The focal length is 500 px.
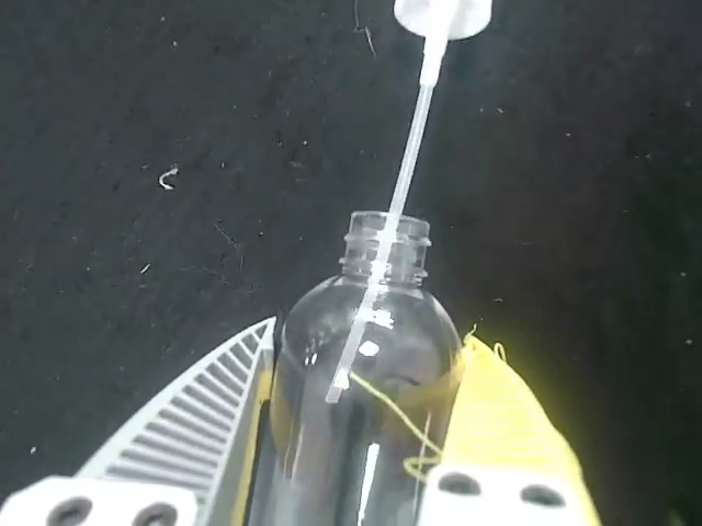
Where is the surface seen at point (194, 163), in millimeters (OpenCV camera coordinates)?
(-42, -27, 146)

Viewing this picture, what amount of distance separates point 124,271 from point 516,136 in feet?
0.398

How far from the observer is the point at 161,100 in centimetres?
14.3

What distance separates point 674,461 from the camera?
0.139 metres

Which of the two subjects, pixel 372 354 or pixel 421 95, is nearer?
pixel 372 354

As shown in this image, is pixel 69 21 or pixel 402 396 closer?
pixel 402 396

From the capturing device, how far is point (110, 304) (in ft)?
0.511

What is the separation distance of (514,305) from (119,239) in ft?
0.389

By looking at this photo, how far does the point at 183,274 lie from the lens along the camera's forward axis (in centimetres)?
15.2

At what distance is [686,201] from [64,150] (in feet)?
0.575

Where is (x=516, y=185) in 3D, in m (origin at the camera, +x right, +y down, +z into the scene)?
(0.048, -0.020, 0.137)

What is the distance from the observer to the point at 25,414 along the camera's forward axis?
16.3 centimetres

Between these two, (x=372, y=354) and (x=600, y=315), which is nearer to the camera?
(x=372, y=354)

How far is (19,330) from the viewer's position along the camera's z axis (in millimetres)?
161

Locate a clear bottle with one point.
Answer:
[368,363]

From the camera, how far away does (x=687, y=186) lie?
0.131 metres

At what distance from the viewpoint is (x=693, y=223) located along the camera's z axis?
5.20 inches
